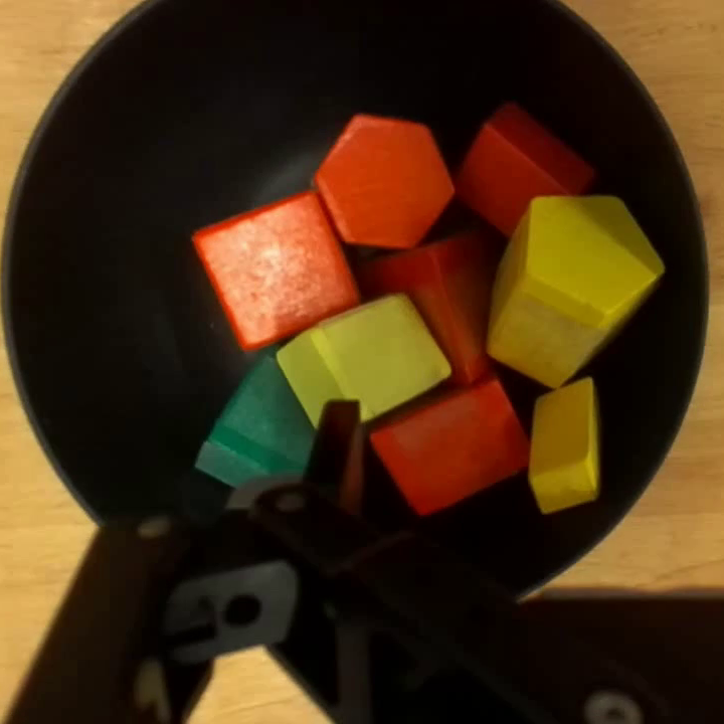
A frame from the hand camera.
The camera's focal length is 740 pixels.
A curtain drawn across the picture starting from the left side would cover which first, the chunkier yellow block seen at (576, 276) or the blocks?
Answer: the blocks
Is a leftward move in the image the correct choice for getting from the chunkier yellow block seen at (576, 276) to the red block seen at (449, 441)?
Answer: yes
Counting pixel columns from the left edge, does the red block seen at (449, 441) sit in a lower-numbered column than the slim yellow block seen at (564, 444)?
Answer: yes
With a horizontal ruler's zero at the left edge of the photo, which has the larger reading, the slim yellow block seen at (564, 444) or the blocks?
Answer: the slim yellow block
